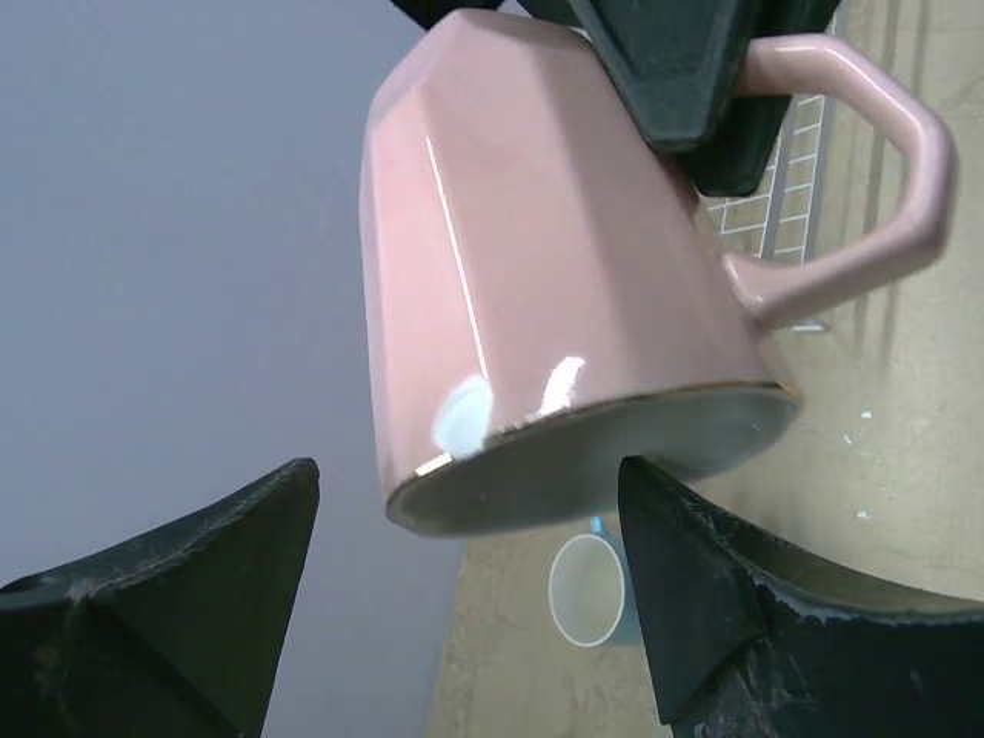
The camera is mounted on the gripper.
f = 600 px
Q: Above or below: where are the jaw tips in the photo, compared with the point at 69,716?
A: Above
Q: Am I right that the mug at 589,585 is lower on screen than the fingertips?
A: Yes
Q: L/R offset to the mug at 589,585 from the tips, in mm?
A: 84 millimetres right
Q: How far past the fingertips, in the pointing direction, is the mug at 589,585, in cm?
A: About 12.3 centimetres
